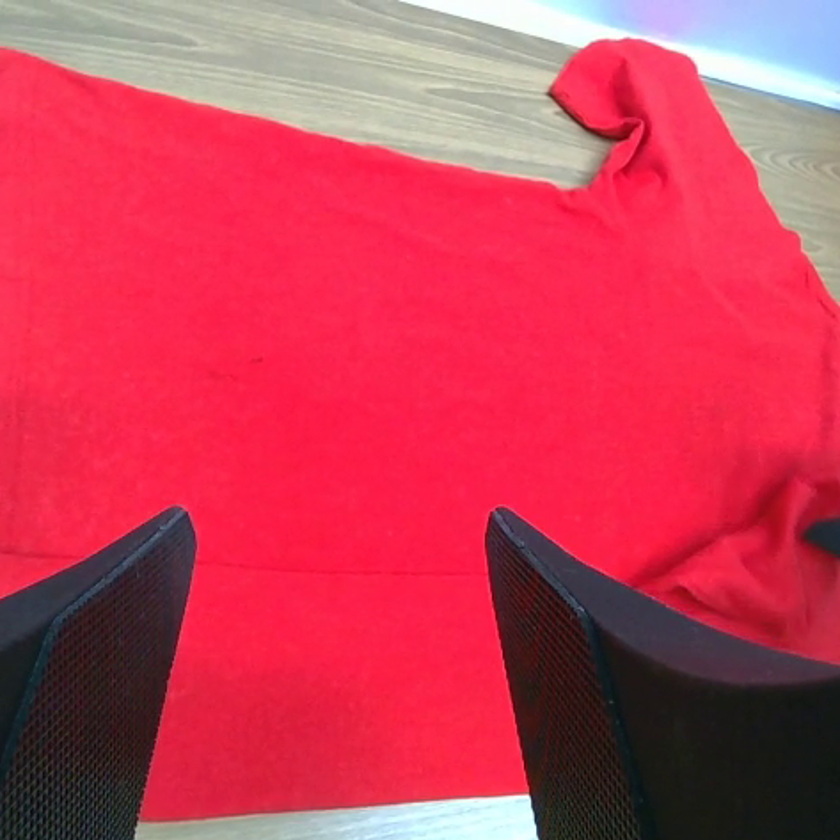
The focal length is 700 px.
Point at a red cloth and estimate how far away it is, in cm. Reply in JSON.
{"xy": [338, 347], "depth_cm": 38.4}
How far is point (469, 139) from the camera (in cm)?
45.5
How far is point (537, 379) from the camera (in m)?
0.419
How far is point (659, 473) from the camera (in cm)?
42.8
